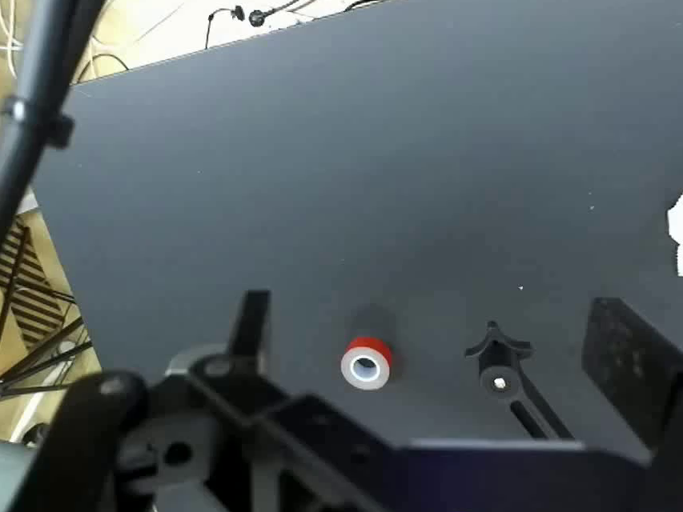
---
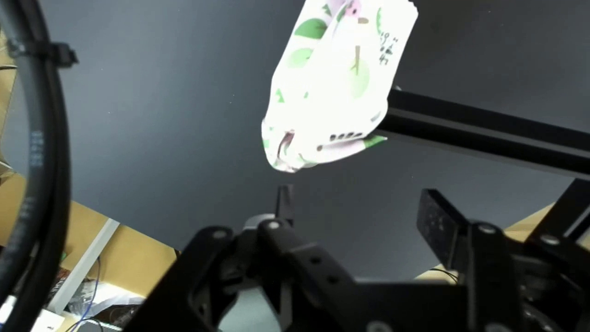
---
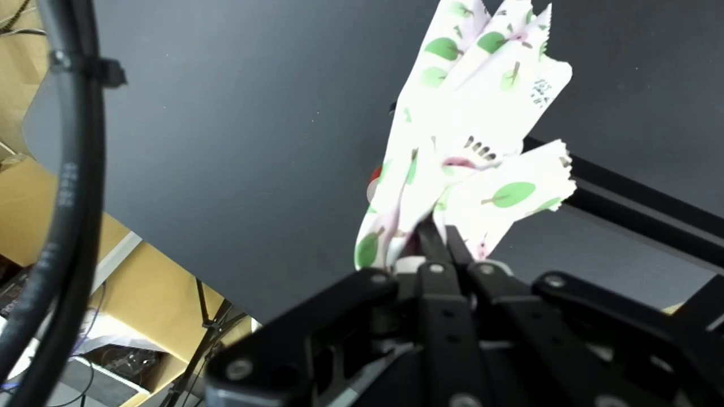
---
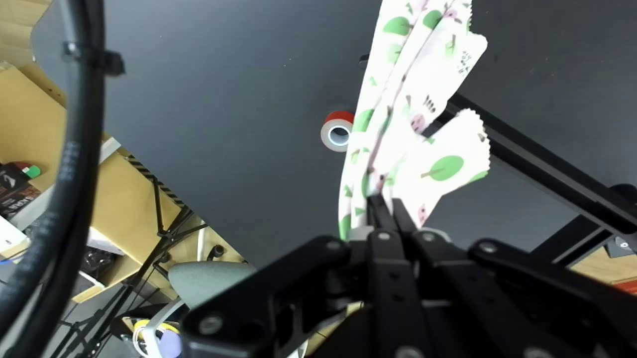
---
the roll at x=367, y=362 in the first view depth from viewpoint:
63.8 cm
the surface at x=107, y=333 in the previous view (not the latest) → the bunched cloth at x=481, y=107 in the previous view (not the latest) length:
145.0 cm
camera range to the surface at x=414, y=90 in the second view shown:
41.3 cm
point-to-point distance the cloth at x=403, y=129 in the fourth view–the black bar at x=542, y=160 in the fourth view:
13.3 cm
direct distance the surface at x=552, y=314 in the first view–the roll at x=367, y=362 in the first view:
19.6 cm
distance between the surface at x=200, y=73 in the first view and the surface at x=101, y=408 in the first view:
52.6 cm
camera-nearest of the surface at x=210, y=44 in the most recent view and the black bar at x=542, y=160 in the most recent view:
the black bar at x=542, y=160 in the most recent view
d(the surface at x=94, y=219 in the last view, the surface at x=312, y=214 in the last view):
98.8 cm
